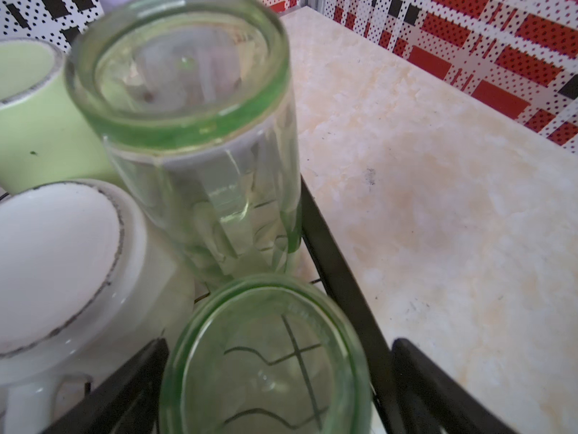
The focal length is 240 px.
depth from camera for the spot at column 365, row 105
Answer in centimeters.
Depth: 32 cm.
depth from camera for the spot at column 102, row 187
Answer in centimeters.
Depth: 11 cm.
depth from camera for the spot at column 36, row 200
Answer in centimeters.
Depth: 11 cm.
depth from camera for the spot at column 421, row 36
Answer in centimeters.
Depth: 39 cm.
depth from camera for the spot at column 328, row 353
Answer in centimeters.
Depth: 8 cm.
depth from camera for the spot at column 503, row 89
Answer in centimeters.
Depth: 35 cm.
